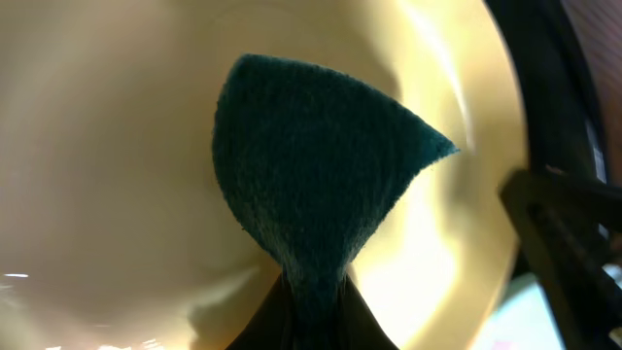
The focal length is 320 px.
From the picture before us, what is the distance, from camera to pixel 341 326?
0.213ft

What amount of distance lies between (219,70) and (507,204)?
0.116 m

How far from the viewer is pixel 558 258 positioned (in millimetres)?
107

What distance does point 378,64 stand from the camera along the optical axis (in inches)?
4.45

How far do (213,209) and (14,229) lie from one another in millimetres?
48

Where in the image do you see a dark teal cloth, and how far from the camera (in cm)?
[311, 175], 7.2 cm

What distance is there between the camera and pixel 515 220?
0.119 m

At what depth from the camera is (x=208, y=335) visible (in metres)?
0.103

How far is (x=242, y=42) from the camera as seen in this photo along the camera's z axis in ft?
0.314

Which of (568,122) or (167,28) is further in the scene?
(568,122)

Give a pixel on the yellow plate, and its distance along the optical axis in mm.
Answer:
[117,194], 88 mm

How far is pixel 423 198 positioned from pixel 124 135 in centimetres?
10.9

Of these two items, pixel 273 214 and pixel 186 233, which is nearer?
pixel 273 214

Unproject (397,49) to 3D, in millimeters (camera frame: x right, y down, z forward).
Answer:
(30, -46, 114)

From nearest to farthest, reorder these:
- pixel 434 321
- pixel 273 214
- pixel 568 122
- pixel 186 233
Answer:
pixel 273 214 → pixel 186 233 → pixel 434 321 → pixel 568 122

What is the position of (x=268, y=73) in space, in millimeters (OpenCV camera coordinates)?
(-11, -25, 76)

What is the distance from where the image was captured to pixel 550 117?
163 millimetres

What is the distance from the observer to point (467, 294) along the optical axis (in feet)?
0.427

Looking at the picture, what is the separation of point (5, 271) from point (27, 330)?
17mm
